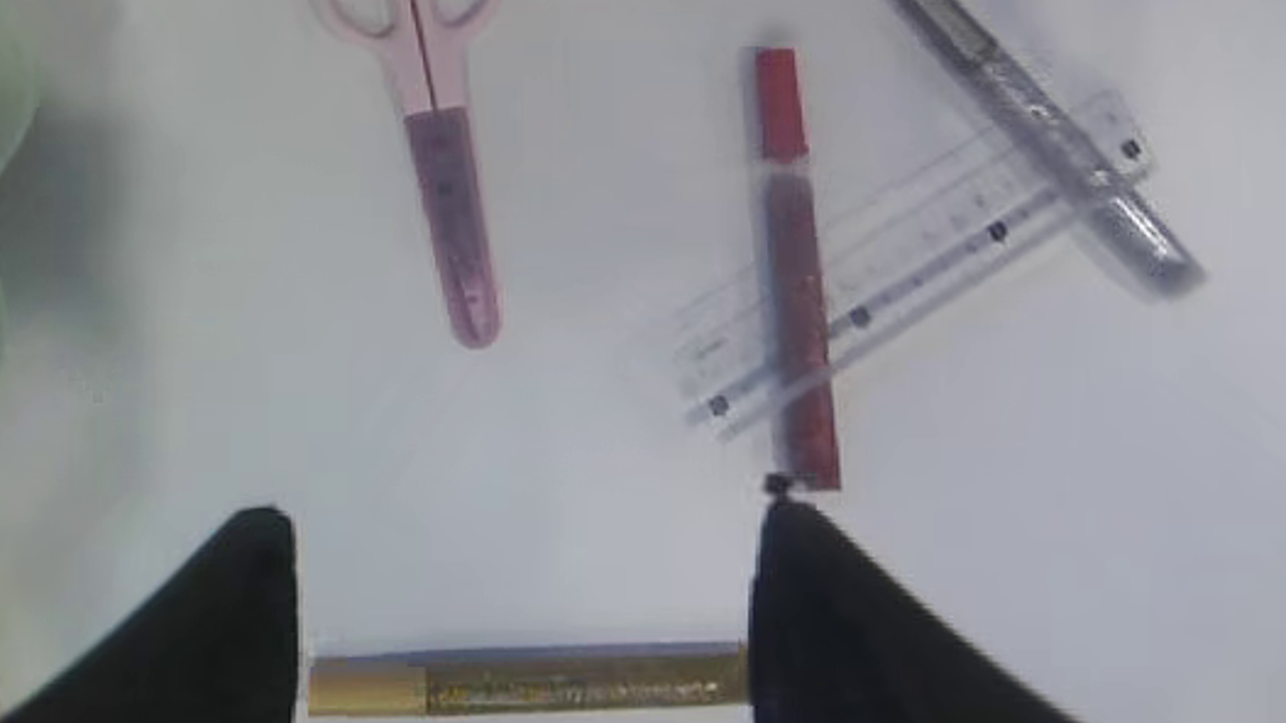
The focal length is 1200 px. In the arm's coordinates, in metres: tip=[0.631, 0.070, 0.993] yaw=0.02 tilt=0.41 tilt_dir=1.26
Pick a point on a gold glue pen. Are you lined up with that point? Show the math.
Gold glue pen: pixel (458, 682)
Spot straight below the gripper: (409, 399)
Error right in the picture: about 0.013 m
Error up in the picture: about -0.078 m
Picture right, in the arm's axes = (cos(yaw), sin(yaw)) = (cos(0.02), sin(0.02)) = (1.000, 0.020)
Picture up, in the arm's axes = (-sin(yaw), cos(yaw)) = (-0.020, 1.000)
Move = error right * picture right + error up * picture up = 0.013 * (1.000, 0.020) + (-0.078) * (-0.020, 1.000) = (0.015, -0.078) m
Goal = tip + move = (0.631, 0.070) + (0.015, -0.078) = (0.646, -0.008) m
Length of the move = sqrt(0.015^2 + (-0.078)^2) = 0.079 m
Lined up (within 0.02 m)? 0.079 >= 0.02, so no
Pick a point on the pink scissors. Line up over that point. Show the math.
Pink scissors: pixel (419, 47)
Spot straight below the gripper: (409, 399)
Error right in the picture: about 0.002 m
Error up in the picture: about 0.101 m
Picture right, in the arm's axes = (cos(yaw), sin(yaw)) = (cos(0.02), sin(0.02)) = (1.000, 0.020)
Picture up, in the arm's axes = (-sin(yaw), cos(yaw)) = (-0.020, 1.000)
Move = error right * picture right + error up * picture up = 0.002 * (1.000, 0.020) + 0.101 * (-0.020, 1.000) = (0.000, 0.101) m
Goal = tip + move = (0.631, 0.070) + (0.000, 0.101) = (0.631, 0.171) m
Length of the move = sqrt(0.000^2 + 0.101^2) = 0.101 m
Already lined up (within 0.02 m)? 0.101 >= 0.02, so no
